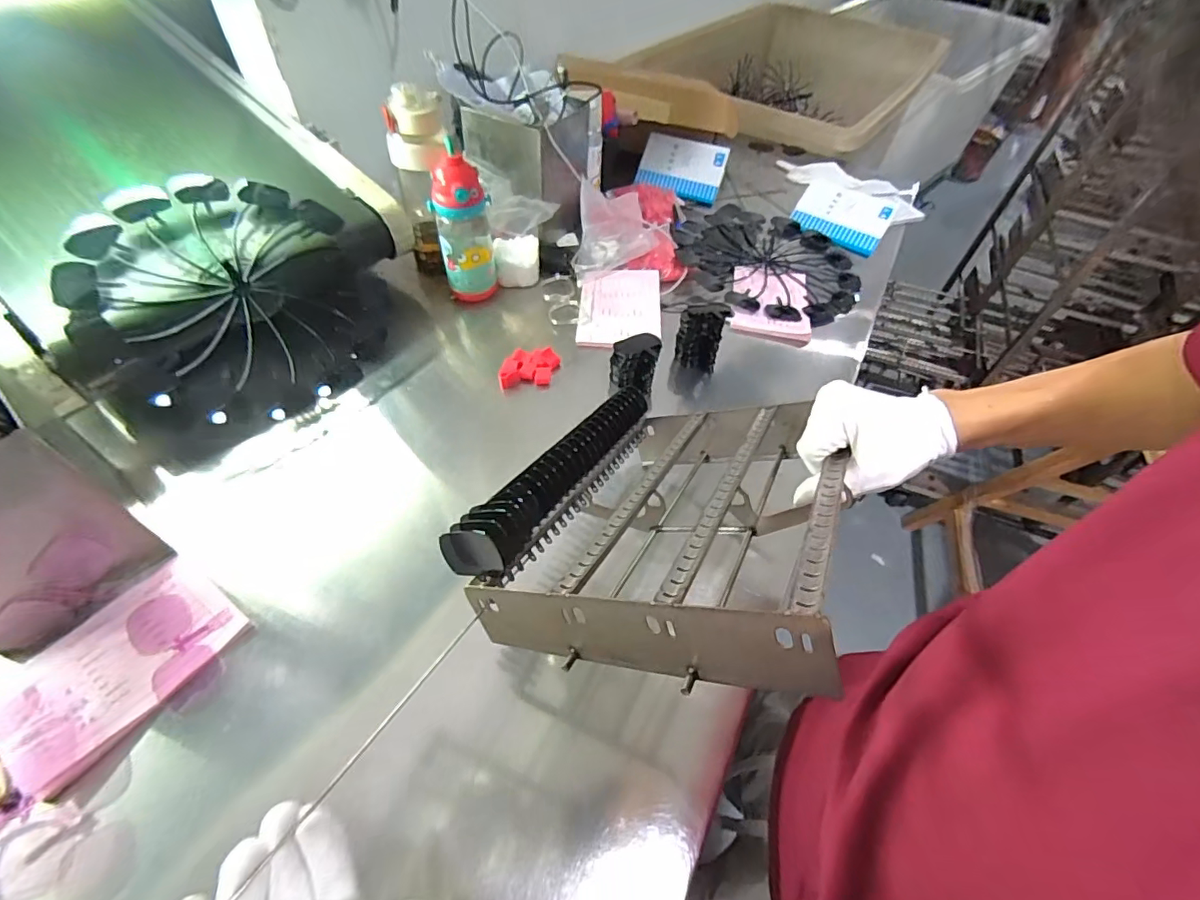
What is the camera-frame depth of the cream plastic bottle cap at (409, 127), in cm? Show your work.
Opposite edges: (407, 82), (421, 172)
Physical span across the view ≈ 12.5 cm
Apparent span = √((421 − 407)² + (172 − 82)²) = 91 px
Focal length ≈ 520 px
Depth = focal length × physical span / apparent span = 520 × 12.5 / 91 = 71.4 cm
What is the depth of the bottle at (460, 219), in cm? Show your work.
Opposite edges: (446, 135), (480, 302)
Physical span across the view ≈ 25.0 cm
Apparent span = √((480 − 446)² + (302 − 135)²) = 170 px
Depth = focal length × physical span / apparent span = 520 × 25.0 / 170 = 76.5 cm
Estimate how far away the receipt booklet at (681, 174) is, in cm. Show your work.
Opposite edges: (641, 157), (723, 177)
Physical span across the view ≈ 17.5 cm
Apparent span = √((723 − 641)² + (177 − 157)²) = 84 px
Depth = focal length × physical span / apparent span = 520 × 17.5 / 84 = 108.3 cm
